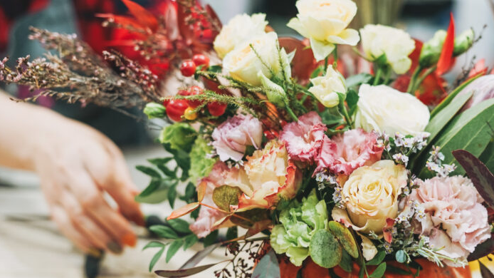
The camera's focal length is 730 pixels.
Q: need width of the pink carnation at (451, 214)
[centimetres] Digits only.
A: 7.9
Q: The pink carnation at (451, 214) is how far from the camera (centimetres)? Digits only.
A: 67.5
